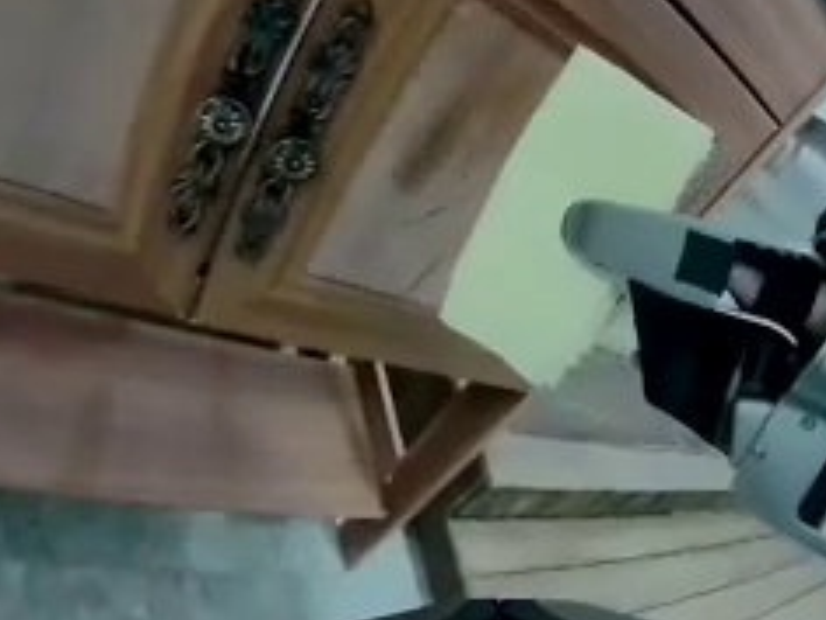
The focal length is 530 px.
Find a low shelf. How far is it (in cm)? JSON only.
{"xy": [54, 418], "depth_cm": 41.3}
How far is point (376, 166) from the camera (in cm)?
26.2
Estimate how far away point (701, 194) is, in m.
0.334
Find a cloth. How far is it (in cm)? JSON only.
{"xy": [547, 222], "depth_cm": 23.4}
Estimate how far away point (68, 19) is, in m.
0.161
